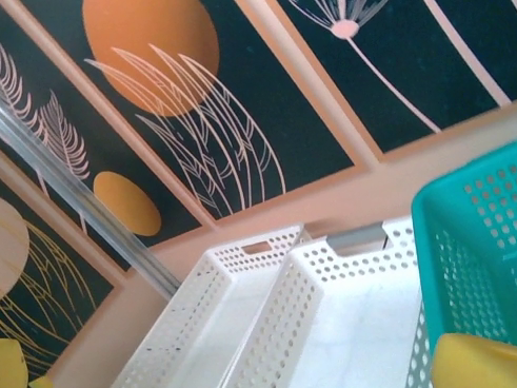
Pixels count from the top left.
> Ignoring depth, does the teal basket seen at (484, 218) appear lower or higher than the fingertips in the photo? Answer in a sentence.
In the photo, the teal basket seen at (484, 218) appears higher than the fingertips.
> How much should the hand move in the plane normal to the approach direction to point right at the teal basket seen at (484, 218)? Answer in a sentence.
It's 27.0 cm right and 13.0 cm down.
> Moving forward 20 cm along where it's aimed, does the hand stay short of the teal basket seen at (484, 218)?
yes
